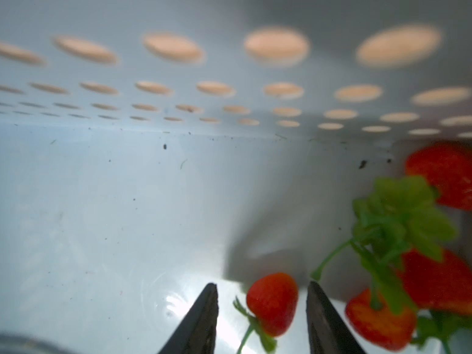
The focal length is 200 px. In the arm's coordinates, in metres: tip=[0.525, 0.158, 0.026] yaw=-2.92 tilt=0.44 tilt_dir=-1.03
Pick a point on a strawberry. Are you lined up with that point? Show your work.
Strawberry: pixel (272, 303)
Going straight down, the gripper lands at: (255, 297)
Error right in the picture ≈ 0.008 m
Error up in the picture ≈ 0.000 m
Picture right, in the arm's axes = (cos(yaw), sin(yaw)) = (cos(-2.92), sin(-2.92)) = (-0.976, -0.220)
Picture up, in the arm's axes = (-sin(yaw), cos(yaw)) = (0.220, -0.976)
Move = error right * picture right + error up * picture up = 0.008 * (-0.976, -0.220) + 0.000 * (0.220, -0.976) = (-0.008, -0.002) m
New position = tip + move = (0.525, 0.158) + (-0.008, -0.002) = (0.517, 0.156) m
Distance to move = sqrt((-0.008)^2 + (-0.002)^2) = 0.008 m
Lined up (within 0.02 m)? 0.008 < 0.02, so yes
